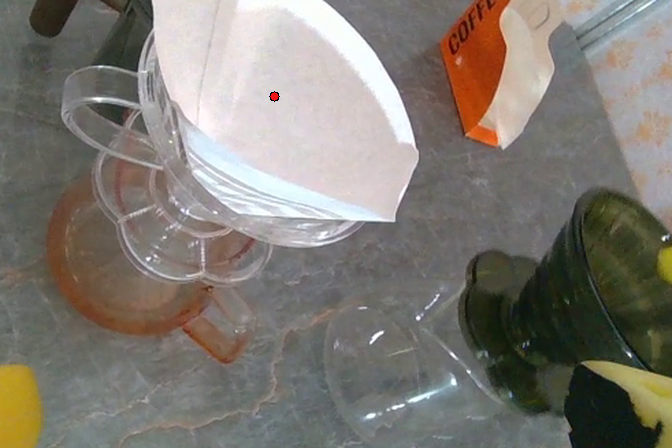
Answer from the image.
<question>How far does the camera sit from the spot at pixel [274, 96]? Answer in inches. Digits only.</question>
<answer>7</answer>
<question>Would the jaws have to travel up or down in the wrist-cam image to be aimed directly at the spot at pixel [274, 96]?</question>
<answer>up</answer>
